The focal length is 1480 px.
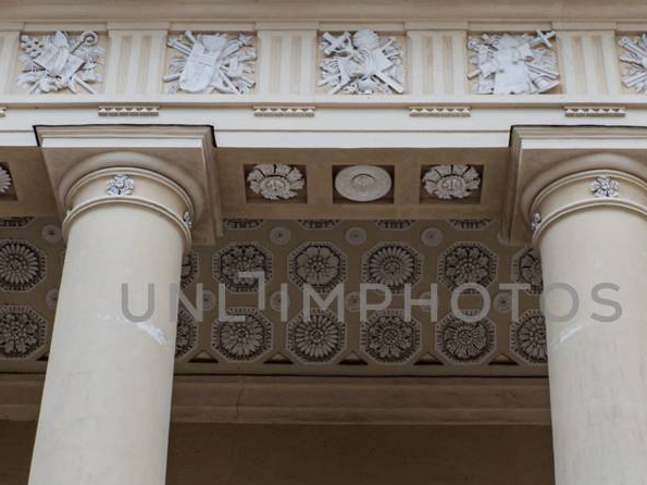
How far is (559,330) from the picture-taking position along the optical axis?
10.1 m

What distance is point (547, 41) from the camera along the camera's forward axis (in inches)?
460

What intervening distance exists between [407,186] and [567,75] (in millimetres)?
1510

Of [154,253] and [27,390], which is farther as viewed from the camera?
[27,390]

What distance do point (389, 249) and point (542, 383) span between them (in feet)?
6.83

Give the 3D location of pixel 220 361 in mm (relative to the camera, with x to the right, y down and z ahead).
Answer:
(-1055, 1220, 15144)

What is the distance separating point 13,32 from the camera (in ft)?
39.1

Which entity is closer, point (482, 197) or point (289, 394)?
point (482, 197)

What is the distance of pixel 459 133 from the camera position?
1120cm

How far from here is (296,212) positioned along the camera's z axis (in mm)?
11786

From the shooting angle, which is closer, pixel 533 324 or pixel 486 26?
pixel 486 26

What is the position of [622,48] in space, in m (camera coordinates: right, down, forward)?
(2.36, -1.53, 11.65)

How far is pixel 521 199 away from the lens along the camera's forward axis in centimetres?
1114

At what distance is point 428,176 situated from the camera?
11.5 meters

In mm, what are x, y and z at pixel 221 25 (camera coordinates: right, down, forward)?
(-811, -1724, 11883)

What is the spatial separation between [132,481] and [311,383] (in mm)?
5740

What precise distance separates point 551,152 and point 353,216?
182 centimetres

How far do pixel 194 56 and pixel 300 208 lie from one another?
57.3 inches

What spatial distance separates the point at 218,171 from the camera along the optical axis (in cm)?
1142

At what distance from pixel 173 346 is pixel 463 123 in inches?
112

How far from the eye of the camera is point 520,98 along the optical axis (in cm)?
1134
